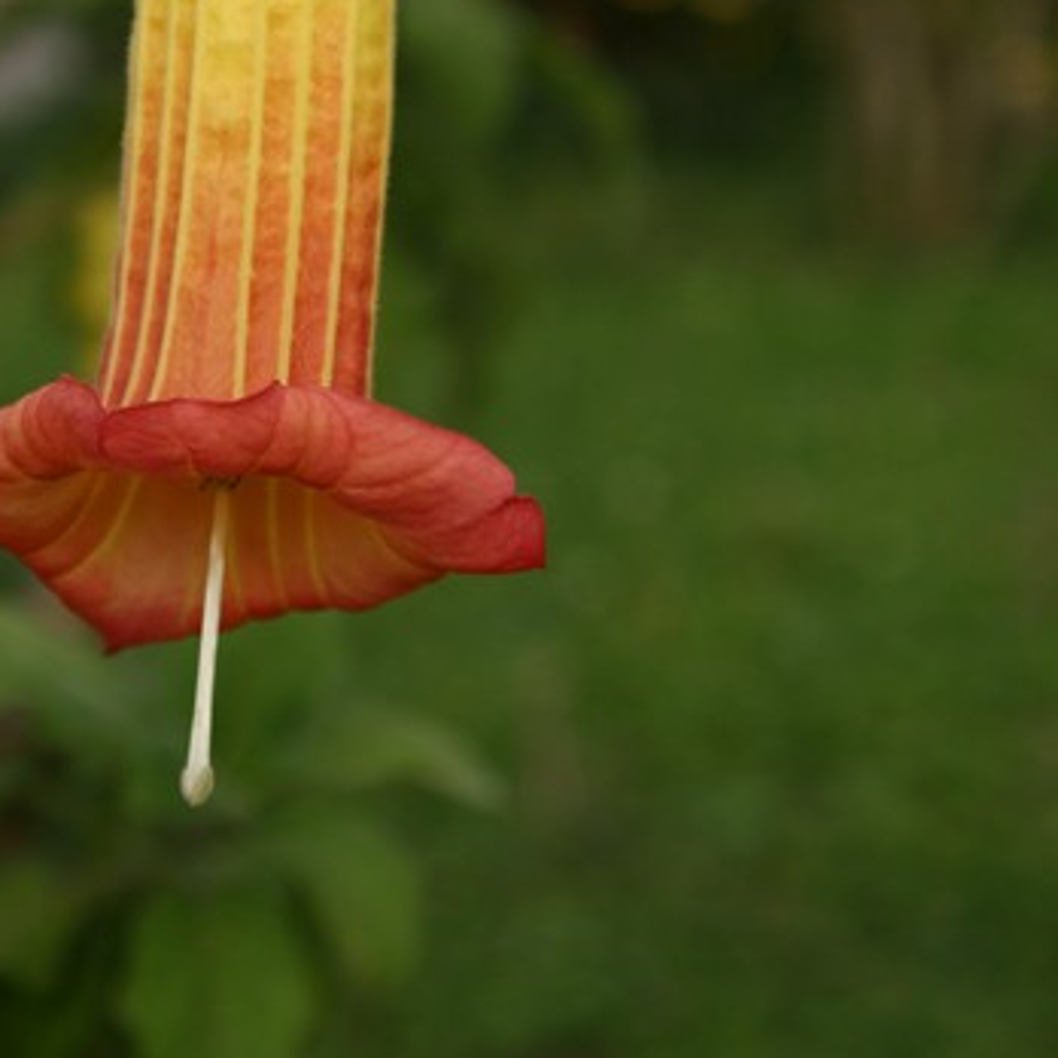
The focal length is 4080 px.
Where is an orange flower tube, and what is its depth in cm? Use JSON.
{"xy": [247, 98], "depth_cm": 45.4}
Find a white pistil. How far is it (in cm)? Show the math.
Pixel: (205, 667)
Edge pixels: (193, 807), (223, 487)
Size in pixels = sqrt((223 - 193)^2 + (807 - 487)^2) = 321 px
Real size: about 3.4 cm
Distance = focal length * real size / size in pixels = 4080 * 3.4 / 321 = 43.2 cm
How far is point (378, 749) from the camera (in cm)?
74.9
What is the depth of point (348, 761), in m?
0.748
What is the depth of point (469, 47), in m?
0.987
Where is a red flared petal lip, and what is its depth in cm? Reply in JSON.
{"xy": [159, 487], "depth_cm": 46.0}
